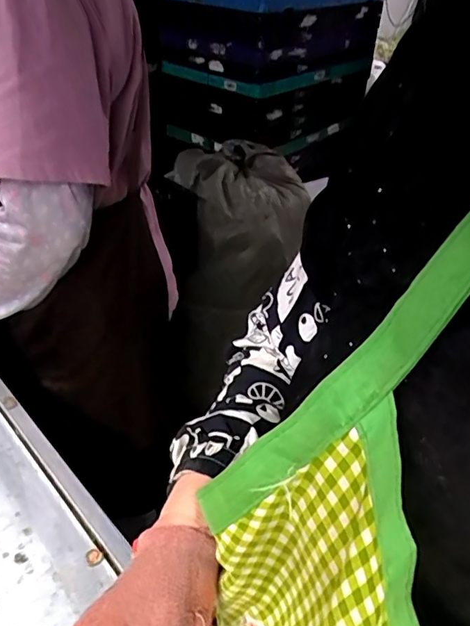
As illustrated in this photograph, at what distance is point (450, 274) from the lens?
0.177 meters

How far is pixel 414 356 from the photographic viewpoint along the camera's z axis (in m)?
0.187

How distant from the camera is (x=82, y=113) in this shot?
19.22 inches

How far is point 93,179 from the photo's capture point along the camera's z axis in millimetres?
500

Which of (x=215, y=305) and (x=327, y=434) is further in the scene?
(x=215, y=305)

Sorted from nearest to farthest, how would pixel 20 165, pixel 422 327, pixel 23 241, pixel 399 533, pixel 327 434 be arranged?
pixel 399 533
pixel 422 327
pixel 327 434
pixel 20 165
pixel 23 241

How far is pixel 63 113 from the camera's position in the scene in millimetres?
470

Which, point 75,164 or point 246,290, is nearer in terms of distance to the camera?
point 75,164

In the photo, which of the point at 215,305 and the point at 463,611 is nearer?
the point at 463,611

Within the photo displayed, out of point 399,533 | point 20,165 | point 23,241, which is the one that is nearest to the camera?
point 399,533

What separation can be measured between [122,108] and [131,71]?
0.145 feet

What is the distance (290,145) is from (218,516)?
52.00 inches

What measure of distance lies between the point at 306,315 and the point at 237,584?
17.6 cm

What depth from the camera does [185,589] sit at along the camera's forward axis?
26.3cm

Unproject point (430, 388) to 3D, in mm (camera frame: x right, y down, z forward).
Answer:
(76, 29, 188)

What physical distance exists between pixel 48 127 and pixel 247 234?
0.762 meters

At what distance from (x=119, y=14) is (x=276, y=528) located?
552 millimetres

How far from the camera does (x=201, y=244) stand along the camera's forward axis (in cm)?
119.6

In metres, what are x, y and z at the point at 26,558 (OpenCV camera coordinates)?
(-0.207, 0.242, 0.473)

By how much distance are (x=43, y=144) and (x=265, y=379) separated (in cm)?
31.5

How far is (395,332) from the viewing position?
197 millimetres

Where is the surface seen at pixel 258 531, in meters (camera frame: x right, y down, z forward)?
(0.011, 0.107, 0.238)

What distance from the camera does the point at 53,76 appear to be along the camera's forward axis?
0.454 m
